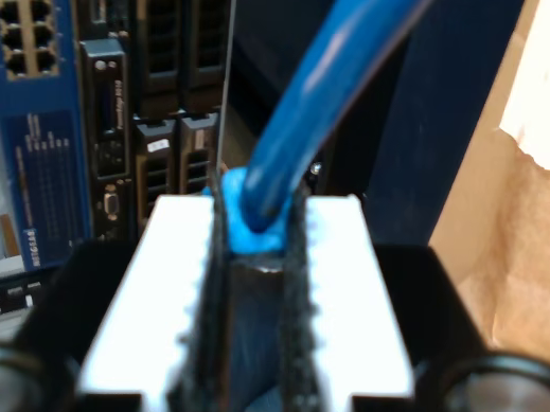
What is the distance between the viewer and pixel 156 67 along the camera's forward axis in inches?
14.06

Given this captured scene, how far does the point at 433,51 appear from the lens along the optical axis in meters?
0.416

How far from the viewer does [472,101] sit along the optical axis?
15.53 inches

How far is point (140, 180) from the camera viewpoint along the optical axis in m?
0.403

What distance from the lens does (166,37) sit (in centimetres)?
34.8

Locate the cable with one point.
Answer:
[325, 105]

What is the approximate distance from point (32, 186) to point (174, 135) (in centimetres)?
8.9

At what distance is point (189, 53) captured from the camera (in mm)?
361

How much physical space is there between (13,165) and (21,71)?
0.195ft

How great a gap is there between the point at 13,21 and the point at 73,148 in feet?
0.269

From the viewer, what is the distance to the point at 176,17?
1.126 ft

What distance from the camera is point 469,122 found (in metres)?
0.399

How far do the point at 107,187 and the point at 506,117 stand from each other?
0.232 m

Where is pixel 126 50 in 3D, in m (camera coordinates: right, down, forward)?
(-0.078, -0.082, 0.343)

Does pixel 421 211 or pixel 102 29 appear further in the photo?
pixel 421 211

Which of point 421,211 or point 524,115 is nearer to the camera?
point 524,115

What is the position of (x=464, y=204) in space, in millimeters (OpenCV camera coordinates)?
(109, -1, 371)
